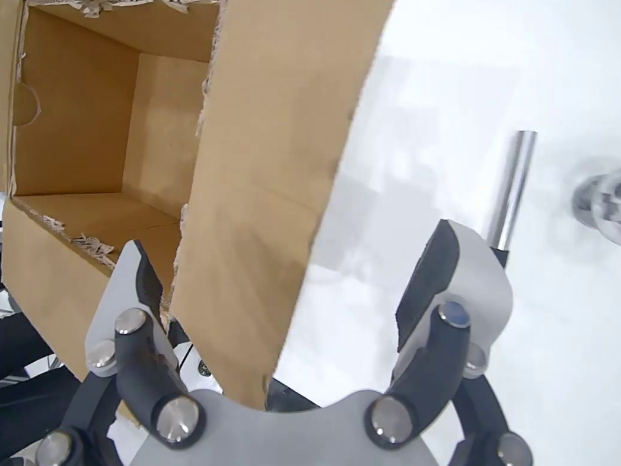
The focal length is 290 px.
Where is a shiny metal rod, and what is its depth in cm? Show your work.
Position in the image: (503, 227)
Edges: (497, 249), (527, 131)
Size in pixels = √((527 − 497)² + (249 − 131)²) = 122 px
Physical size ≈ 10.6 cm
Depth = focal length × physical size / size in pixels = 290 × 10.6 / 122 = 25.2 cm
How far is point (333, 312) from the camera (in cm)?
33.0
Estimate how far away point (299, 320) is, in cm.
35.1
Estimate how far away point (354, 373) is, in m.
0.33
